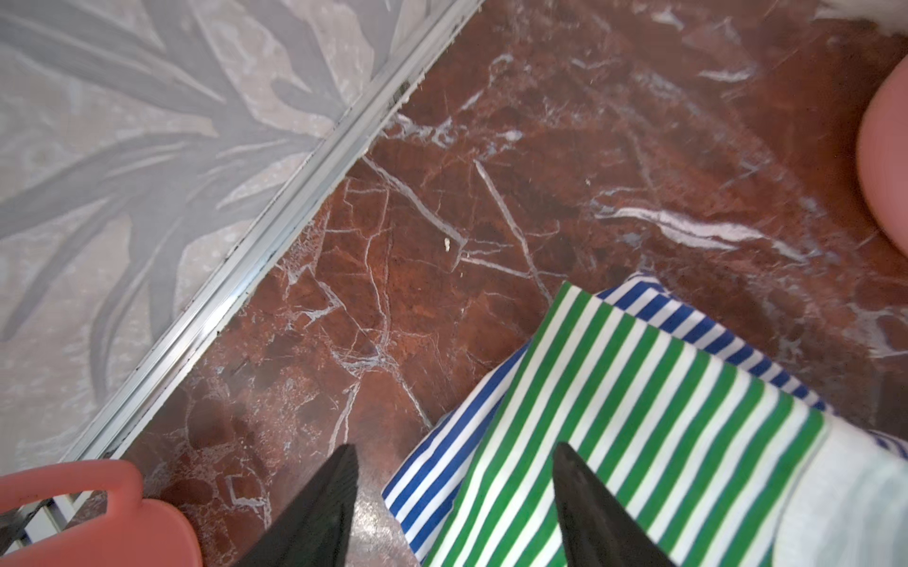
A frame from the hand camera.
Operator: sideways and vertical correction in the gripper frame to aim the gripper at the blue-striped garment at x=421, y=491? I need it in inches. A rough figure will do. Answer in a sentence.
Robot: The sideways and vertical offset from the gripper's axis to the blue-striped garment at x=421, y=491 is 1 in left and 3 in down.
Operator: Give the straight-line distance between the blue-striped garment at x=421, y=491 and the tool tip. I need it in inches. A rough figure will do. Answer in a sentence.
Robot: The straight-line distance between the gripper tips and the blue-striped garment at x=421, y=491 is 3 in.
